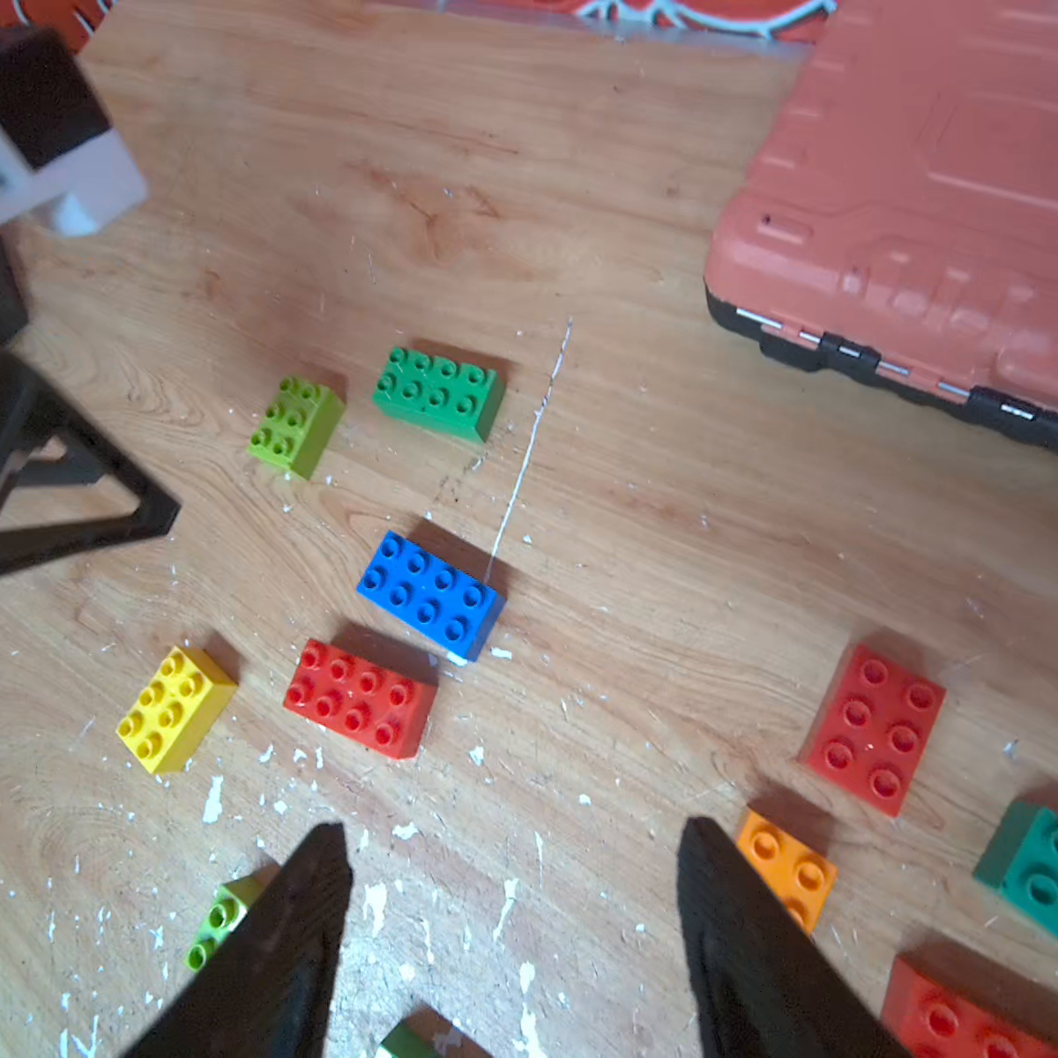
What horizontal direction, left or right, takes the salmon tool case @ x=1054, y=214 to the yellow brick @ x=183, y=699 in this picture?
left
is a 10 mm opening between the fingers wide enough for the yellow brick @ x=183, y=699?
no
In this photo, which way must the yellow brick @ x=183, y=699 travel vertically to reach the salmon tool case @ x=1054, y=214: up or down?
up
